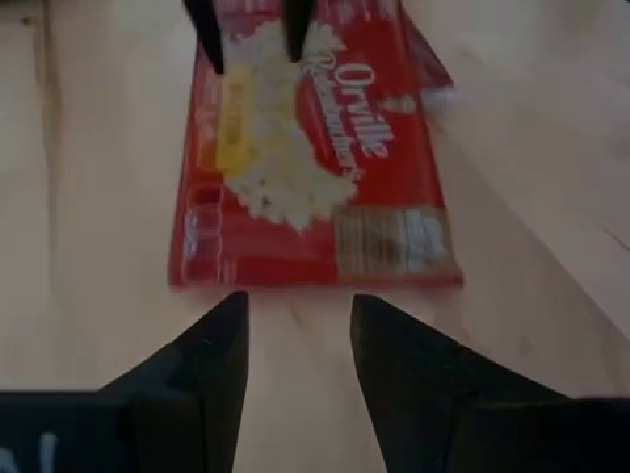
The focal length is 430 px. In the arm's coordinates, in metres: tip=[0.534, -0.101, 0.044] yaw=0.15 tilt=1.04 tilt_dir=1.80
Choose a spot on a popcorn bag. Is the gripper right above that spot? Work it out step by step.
Popcorn bag: pixel (313, 209)
Spot straight below the gripper: (314, 379)
Gap right in the picture ≈ 0.004 m
Gap up in the picture ≈ 0.057 m
Picture right, in the arm's axes = (cos(yaw), sin(yaw)) = (cos(0.15), sin(0.15)) = (0.989, 0.149)
Picture up, in the arm's axes = (-sin(yaw), cos(yaw)) = (-0.149, 0.989)
Move = gap right × picture right + gap up × picture up = 0.004 × (0.989, 0.149) + 0.057 × (-0.149, 0.989) = (-0.005, 0.057) m
Goal = tip + move = (0.534, -0.101) + (-0.005, 0.057) = (0.529, -0.044) m
Length of the move = √((-0.005)² + 0.057²) = 0.057 m
Lined up (within 0.02 m)? 0.057 ≥ 0.02, so no
